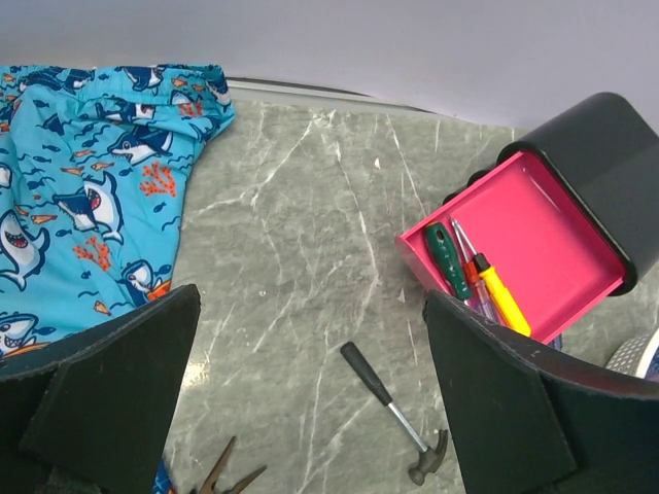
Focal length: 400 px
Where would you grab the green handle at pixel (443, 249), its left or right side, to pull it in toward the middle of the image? left
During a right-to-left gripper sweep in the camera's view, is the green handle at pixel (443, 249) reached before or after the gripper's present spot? before
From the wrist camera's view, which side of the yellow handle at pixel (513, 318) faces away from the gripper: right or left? right
